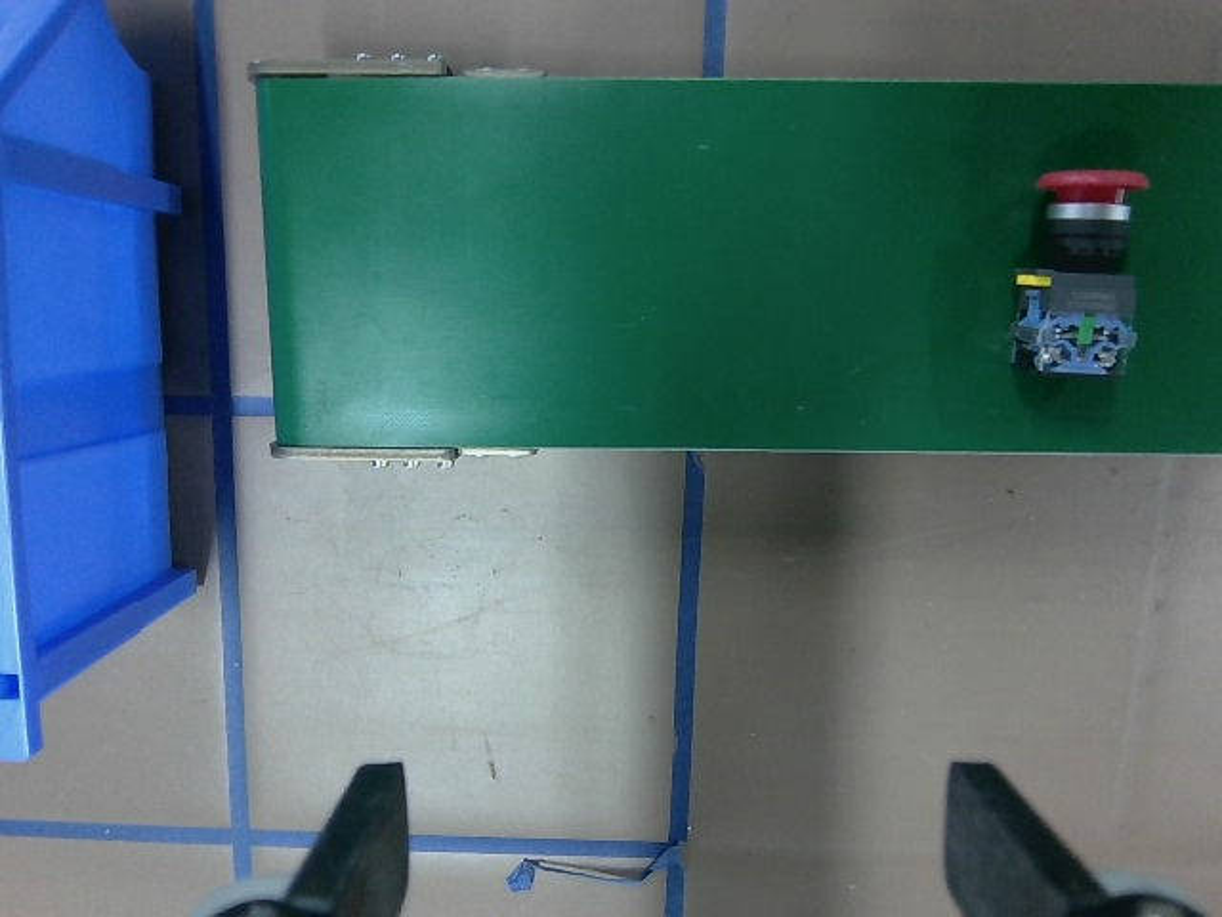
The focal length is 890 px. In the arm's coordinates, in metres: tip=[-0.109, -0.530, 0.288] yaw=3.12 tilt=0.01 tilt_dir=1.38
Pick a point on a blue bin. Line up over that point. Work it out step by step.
Blue bin: at (86, 574)
Spot straight below the gripper: (645, 504)
Offset right in the picture ≈ -0.242 m
Offset up in the picture ≈ -0.013 m
Picture right, in the arm's axes = (cos(yaw), sin(yaw)) = (cos(3.12), sin(3.12)) = (-1.000, 0.022)
Picture up, in the arm's axes = (-sin(yaw), cos(yaw)) = (-0.022, -1.000)
Move = offset right × picture right + offset up × picture up = -0.242 × (-1.000, 0.022) + (-0.013) × (-0.022, -1.000) = (0.242, 0.008) m
New position = tip + move = (-0.109, -0.530) + (0.242, 0.008) = (0.133, -0.522) m
Length of the move = √(0.242² + 0.008²) = 0.242 m
Lined up before the move (within 0.02 m)? 0.242 ≥ 0.02, so no
